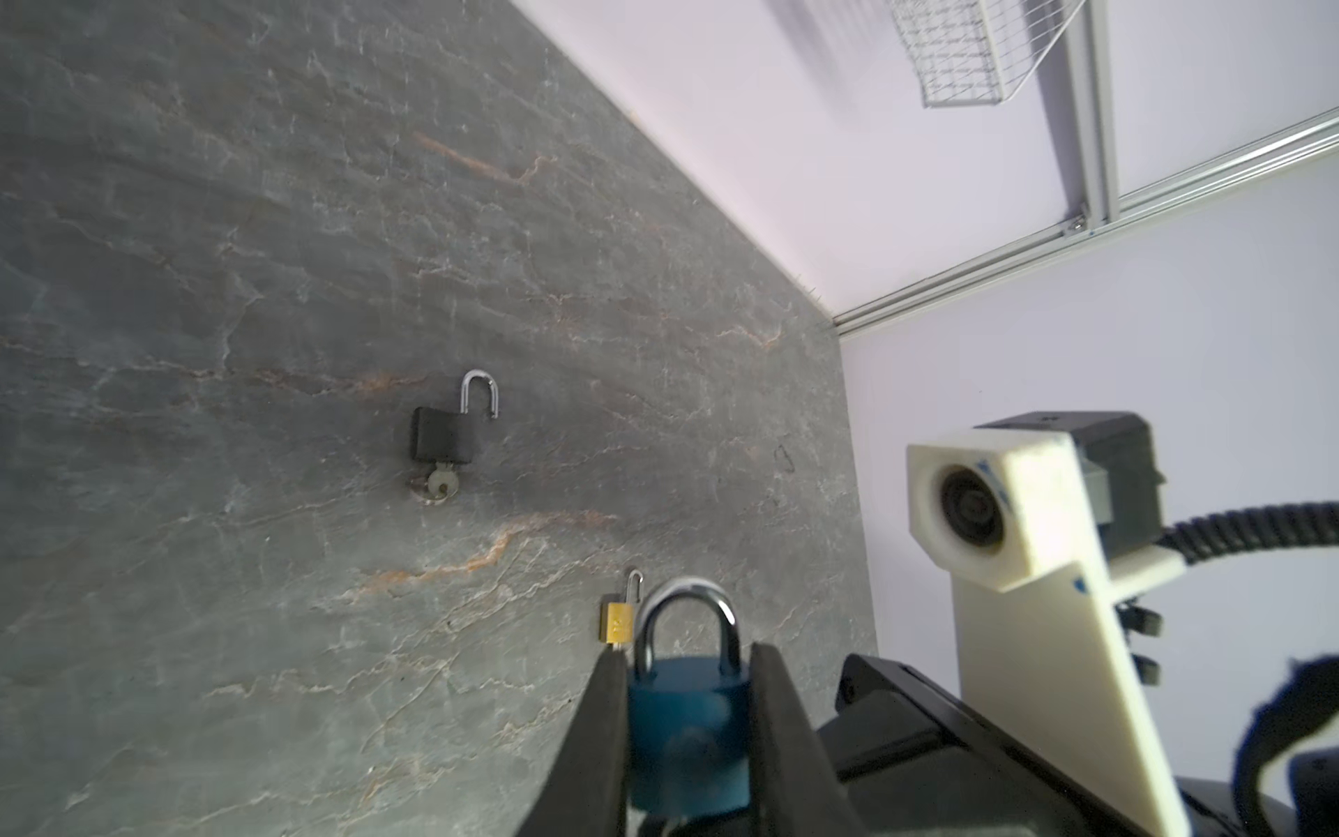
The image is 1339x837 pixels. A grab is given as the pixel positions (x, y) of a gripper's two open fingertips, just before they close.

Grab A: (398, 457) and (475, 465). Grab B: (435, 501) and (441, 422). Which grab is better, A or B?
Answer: A

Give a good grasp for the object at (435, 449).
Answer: [[389, 455], [482, 458]]

